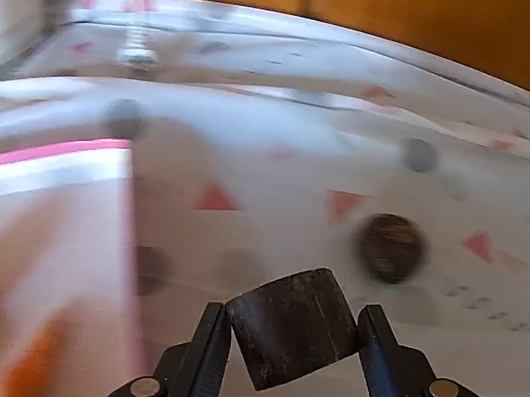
1. 3 cm: is the dark round fruit wider than that?
[A] No
[B] Yes
B
2. ok so the dark round fruit and the pink-edged tray, which one is further away from the camera in this shot
[A] the dark round fruit
[B] the pink-edged tray
A
3. If you measured straight from the patterned cloth at (x=486, y=309) to the pink-edged tray at (x=125, y=226) with a ruler, what would you get?
[A] 22.0 cm
[B] 68.4 cm
[C] 38.8 cm
[D] 120.7 cm
A
